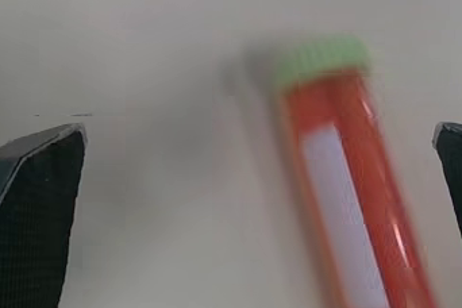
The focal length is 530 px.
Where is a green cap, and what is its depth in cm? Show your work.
Location: (324, 54)
Edges: (275, 69), (365, 49)
Apparent span = √((365 − 275)² + (69 − 49)²) = 92 px
Actual span ≈ 3.4 cm
Depth = focal length × actual span / apparent span = 530 × 3.4 / 92 = 19.6 cm
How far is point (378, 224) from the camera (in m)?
0.156
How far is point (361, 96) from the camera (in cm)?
17.2
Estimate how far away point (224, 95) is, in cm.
19.1
